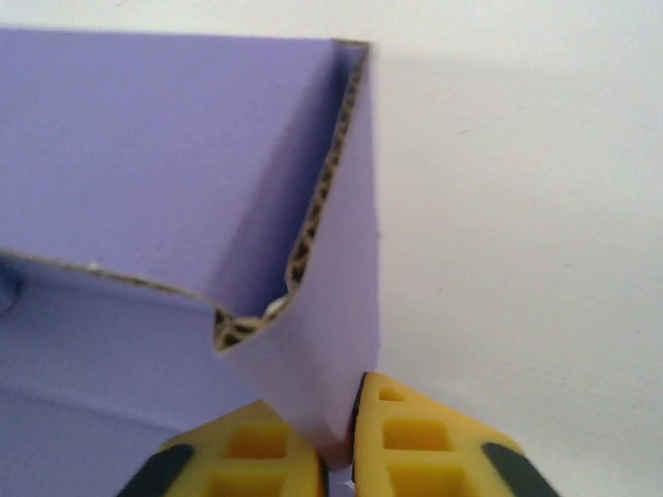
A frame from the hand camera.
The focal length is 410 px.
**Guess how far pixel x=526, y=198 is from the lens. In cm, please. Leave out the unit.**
17.0

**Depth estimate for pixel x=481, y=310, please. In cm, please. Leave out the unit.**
16.1

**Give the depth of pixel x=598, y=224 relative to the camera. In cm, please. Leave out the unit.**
16.2

